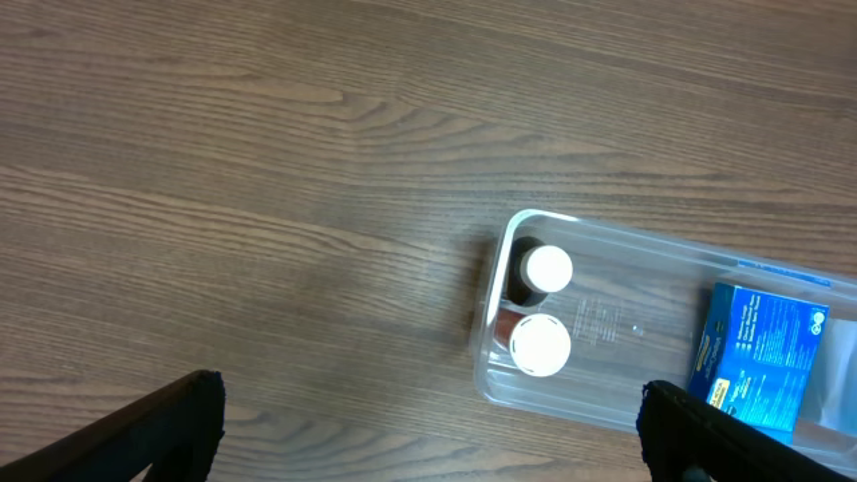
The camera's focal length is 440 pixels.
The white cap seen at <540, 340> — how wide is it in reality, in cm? approx. 3.3 cm
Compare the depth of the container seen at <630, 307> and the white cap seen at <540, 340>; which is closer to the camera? the white cap
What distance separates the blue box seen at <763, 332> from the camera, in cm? approx. 35.3 cm
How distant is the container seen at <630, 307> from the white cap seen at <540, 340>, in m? approx. 0.195 m
